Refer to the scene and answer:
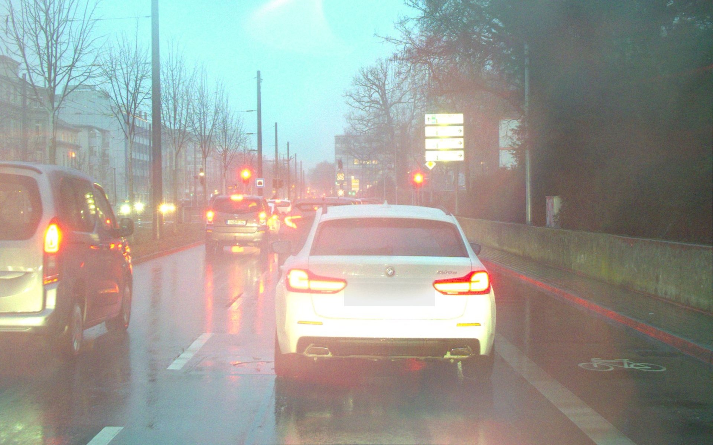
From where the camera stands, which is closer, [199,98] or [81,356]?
[81,356]

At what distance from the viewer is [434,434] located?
31.9 feet

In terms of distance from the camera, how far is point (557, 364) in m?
9.78

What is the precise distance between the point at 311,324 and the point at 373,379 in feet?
2.08

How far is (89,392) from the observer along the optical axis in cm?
1037

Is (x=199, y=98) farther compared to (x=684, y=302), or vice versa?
(x=199, y=98)

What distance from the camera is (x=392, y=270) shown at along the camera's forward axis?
9.78 m

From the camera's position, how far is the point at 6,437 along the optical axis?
10281 mm

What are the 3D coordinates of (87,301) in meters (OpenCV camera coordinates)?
(-2.20, 0.69, 10.52)

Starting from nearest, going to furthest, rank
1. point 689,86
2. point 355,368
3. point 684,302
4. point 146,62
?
point 355,368, point 684,302, point 689,86, point 146,62

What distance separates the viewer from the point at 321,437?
9.69 meters

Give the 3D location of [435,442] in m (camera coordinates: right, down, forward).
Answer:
(0.61, 1.69, 9.65)

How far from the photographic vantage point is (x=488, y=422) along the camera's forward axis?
9.74 metres

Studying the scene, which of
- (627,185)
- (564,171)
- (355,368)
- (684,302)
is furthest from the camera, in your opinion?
(564,171)

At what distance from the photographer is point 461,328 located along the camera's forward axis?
979cm

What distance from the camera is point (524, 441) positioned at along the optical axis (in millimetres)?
9664

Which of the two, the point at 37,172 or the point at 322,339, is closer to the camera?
the point at 322,339

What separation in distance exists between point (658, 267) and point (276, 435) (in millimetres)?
10246

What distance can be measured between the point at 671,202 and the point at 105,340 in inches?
591

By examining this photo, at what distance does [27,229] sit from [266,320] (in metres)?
2.21

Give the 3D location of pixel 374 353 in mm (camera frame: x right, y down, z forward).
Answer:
(155, 1032, 9761)

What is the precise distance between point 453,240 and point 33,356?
11.7ft

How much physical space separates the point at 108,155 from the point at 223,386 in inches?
87.0
